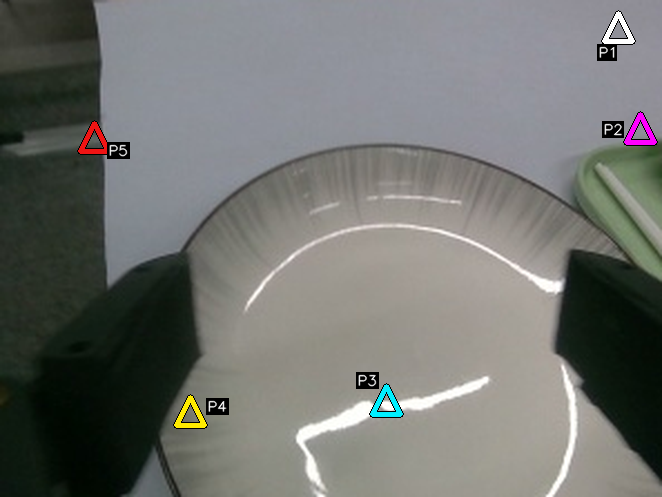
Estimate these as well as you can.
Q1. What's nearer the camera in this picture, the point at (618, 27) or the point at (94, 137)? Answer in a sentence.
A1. In the comparison between the point at (618, 27) and the point at (94, 137), the closer to the camera is the point at (618, 27).

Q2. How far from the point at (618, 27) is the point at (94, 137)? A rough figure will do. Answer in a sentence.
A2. The estimated distance from the point at (618, 27) to the point at (94, 137) is 119 cm.

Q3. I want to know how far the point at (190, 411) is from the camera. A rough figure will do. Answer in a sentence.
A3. In camera coordinates, the point at (190, 411) has a depth of 15 cm.

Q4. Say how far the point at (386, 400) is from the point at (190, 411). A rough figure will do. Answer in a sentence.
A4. The distance from the point at (386, 400) to the point at (190, 411) is 7 cm.

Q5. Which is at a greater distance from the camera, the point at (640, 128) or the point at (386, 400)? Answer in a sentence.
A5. Depth comparison of the point at (640, 128) and the point at (386, 400): the farther is the point at (640, 128).

